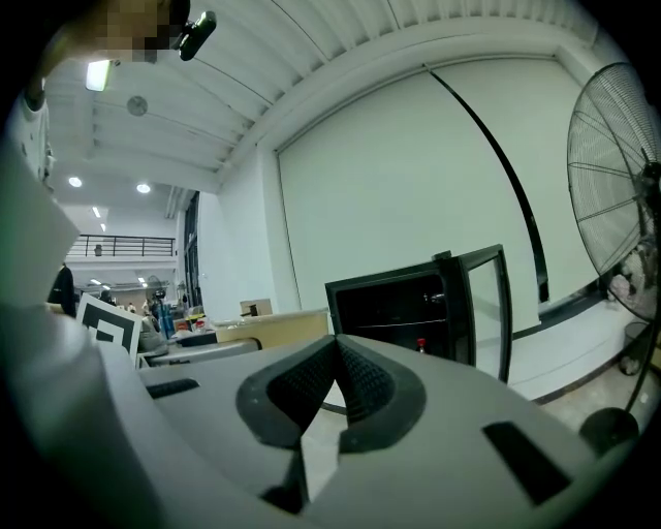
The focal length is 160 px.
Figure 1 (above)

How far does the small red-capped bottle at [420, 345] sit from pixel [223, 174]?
~9.1 ft
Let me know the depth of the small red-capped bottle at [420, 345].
~1.6 ft
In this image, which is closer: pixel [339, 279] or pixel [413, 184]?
Pixel [413, 184]
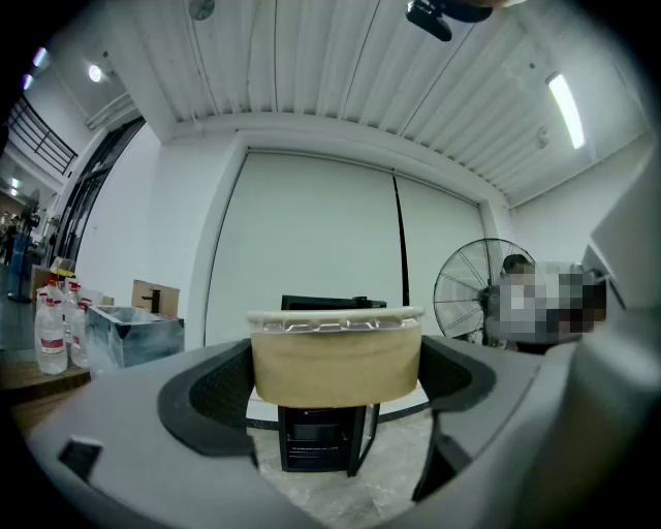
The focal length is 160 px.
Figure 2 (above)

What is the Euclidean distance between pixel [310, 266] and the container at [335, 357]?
~4.1 ft
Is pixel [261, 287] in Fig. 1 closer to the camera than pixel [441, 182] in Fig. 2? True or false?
True
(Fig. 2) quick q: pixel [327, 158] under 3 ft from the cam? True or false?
False
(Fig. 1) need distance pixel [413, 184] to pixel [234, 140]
~7.2 ft
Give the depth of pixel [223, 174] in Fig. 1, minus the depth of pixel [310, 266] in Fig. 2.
1.7 ft
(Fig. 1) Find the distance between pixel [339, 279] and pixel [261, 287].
~2.4 ft
